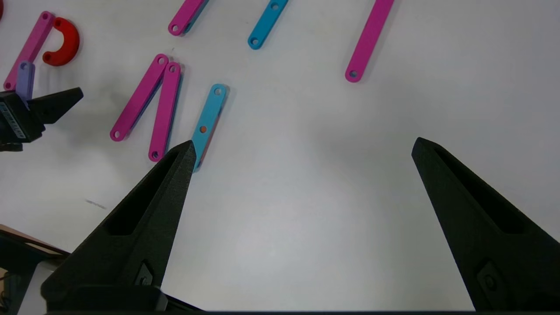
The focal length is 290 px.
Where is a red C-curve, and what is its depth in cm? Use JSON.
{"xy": [66, 41], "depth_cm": 39.2}
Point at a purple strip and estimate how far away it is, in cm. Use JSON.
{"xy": [24, 78], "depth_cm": 33.0}
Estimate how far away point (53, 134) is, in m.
0.396
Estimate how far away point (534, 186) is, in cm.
30.5
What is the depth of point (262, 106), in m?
0.353
